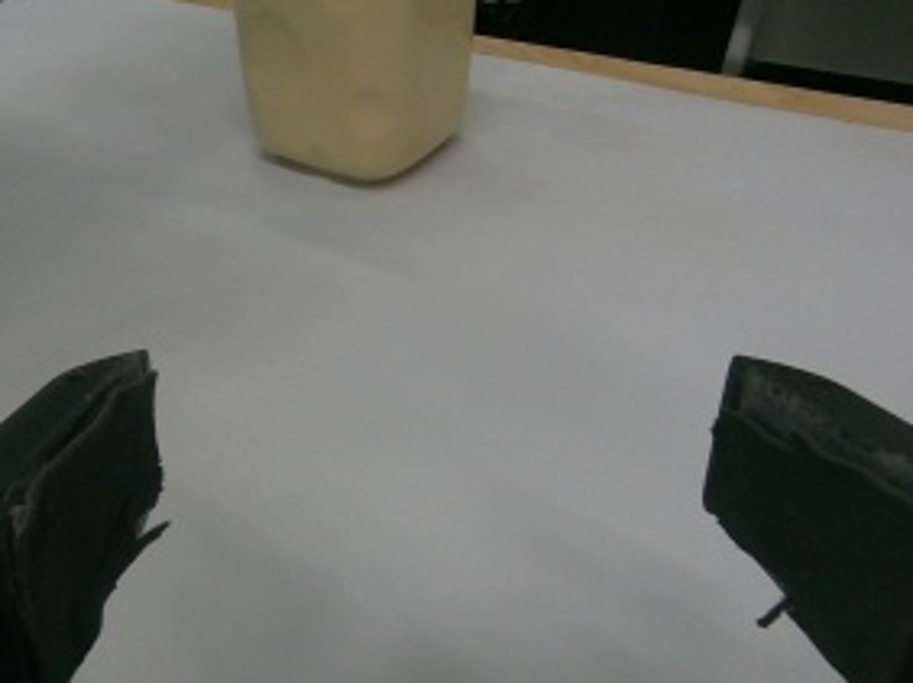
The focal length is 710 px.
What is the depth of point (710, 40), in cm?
150.3
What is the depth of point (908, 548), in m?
0.064
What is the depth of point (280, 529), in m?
0.174
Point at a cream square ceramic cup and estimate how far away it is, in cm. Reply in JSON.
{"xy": [354, 33], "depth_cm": 25.9}
